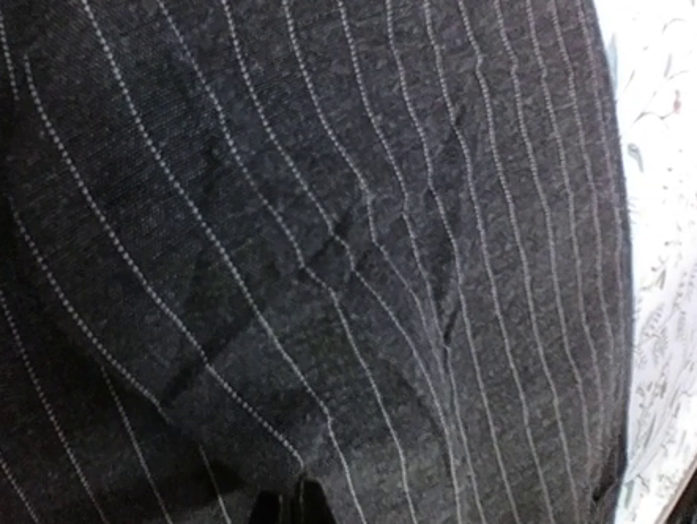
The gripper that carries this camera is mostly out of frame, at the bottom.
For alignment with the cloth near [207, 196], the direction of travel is left.
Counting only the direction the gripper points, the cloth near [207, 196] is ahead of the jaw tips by 2.3 cm.
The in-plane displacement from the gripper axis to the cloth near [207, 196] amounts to 1.5 cm to the left and 5.2 cm up.
